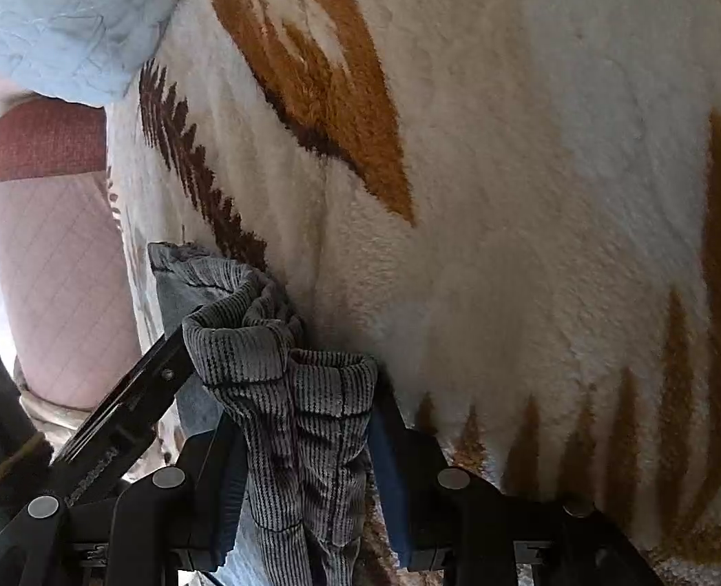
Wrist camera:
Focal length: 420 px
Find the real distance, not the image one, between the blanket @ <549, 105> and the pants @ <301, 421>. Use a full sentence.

Going straight from the blanket @ <549, 105> to the pants @ <301, 421> covers 9.5 centimeters.

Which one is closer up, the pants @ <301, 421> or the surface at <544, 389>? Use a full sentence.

Out of the pants @ <301, 421> and the surface at <544, 389>, closest to the camera is the surface at <544, 389>.

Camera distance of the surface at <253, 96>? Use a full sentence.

The camera is separated from the surface at <253, 96> by 13.8 centimeters.

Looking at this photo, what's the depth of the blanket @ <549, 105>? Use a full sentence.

In camera coordinates, the blanket @ <549, 105> has a depth of 6.1 centimeters.

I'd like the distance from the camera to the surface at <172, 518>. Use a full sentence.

The camera sees the surface at <172, 518> at a depth of 6.5 centimeters.

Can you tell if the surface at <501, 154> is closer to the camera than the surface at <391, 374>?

Yes.

